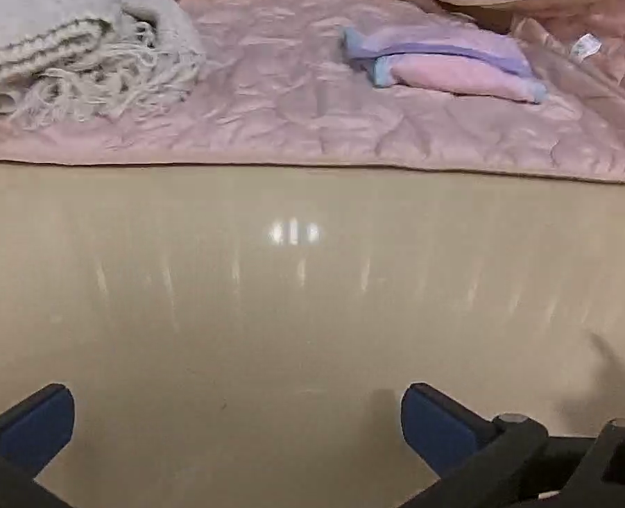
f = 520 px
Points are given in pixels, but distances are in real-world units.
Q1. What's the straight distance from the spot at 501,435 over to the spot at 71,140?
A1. ~29.5 cm.

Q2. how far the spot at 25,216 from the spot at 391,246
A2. ~18.6 cm.

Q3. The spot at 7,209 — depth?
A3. ~24.7 cm.

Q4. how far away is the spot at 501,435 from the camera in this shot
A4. ~8.8 cm.

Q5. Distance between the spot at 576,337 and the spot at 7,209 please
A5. ~28.7 cm.

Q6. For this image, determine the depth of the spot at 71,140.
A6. ~29.3 cm.

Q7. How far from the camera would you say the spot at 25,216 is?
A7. ~24.2 cm.

